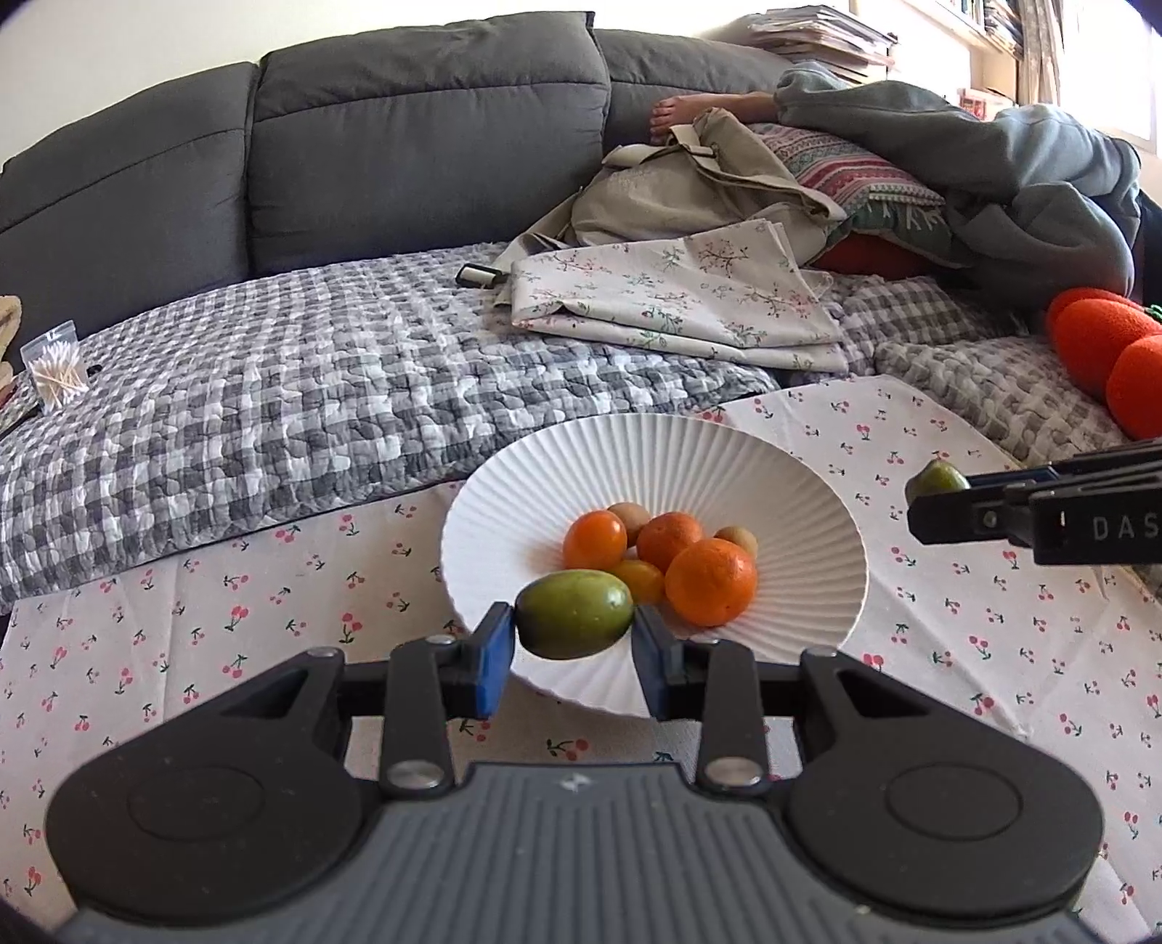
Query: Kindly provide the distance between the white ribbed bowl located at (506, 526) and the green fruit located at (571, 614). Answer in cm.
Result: 15.1cm.
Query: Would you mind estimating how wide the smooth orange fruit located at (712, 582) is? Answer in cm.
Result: 4.2cm.
